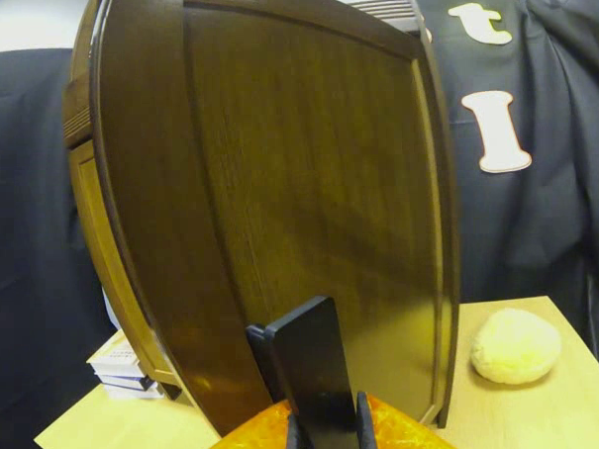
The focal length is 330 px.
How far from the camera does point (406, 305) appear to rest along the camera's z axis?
0.800ft

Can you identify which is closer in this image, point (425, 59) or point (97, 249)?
point (425, 59)

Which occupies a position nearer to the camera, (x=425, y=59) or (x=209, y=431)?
(x=425, y=59)

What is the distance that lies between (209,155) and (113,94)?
0.158 feet

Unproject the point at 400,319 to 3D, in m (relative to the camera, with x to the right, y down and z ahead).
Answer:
(0.082, 0.087, 0.238)

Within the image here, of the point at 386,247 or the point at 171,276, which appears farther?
the point at 386,247

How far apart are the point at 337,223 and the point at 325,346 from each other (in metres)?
0.083

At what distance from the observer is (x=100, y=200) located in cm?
43.2

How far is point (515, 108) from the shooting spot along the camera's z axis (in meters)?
0.766

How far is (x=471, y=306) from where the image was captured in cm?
74.4

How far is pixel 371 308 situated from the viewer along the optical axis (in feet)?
0.673

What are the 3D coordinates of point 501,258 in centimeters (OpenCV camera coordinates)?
(63.0, 10.4, 84.7)

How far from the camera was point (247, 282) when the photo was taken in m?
0.131

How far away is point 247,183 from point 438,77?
0.239 meters

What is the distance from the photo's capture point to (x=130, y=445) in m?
0.411

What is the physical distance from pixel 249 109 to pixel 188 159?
0.040 meters

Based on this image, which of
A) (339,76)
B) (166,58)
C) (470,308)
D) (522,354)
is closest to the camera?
(166,58)

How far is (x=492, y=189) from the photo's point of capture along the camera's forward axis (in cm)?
82.8

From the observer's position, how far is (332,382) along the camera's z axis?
117 mm

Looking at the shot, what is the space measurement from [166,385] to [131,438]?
16.8 centimetres

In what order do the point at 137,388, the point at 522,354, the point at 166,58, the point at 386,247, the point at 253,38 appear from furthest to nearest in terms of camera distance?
the point at 137,388
the point at 522,354
the point at 386,247
the point at 253,38
the point at 166,58

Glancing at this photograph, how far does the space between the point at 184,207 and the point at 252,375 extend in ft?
0.282

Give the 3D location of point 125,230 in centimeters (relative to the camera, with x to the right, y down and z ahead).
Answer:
(-5.8, 0.1, 9.5)
